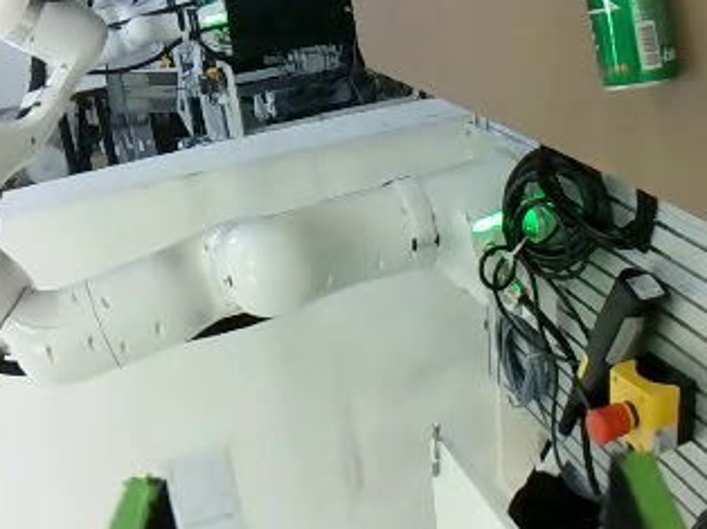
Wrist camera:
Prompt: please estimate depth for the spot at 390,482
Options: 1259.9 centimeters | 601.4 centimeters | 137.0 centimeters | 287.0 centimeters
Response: 137.0 centimeters

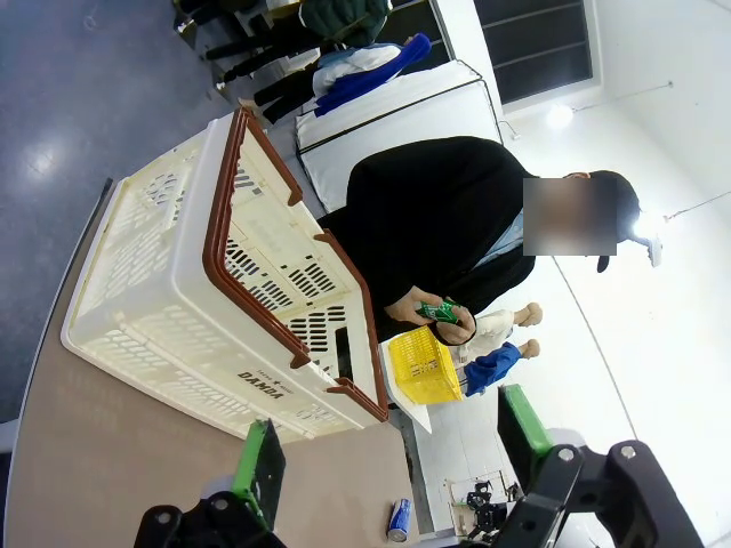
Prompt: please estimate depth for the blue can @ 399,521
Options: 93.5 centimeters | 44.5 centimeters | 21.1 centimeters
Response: 93.5 centimeters

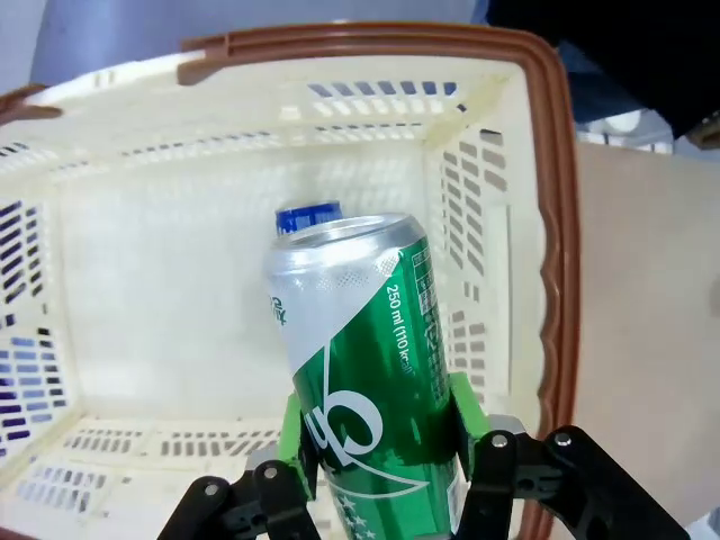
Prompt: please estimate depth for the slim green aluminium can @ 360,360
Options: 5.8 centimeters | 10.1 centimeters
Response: 10.1 centimeters

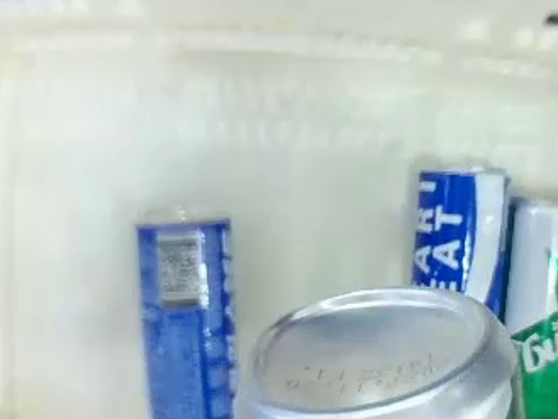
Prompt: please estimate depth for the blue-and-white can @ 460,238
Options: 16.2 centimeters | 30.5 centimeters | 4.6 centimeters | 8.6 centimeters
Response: 30.5 centimeters

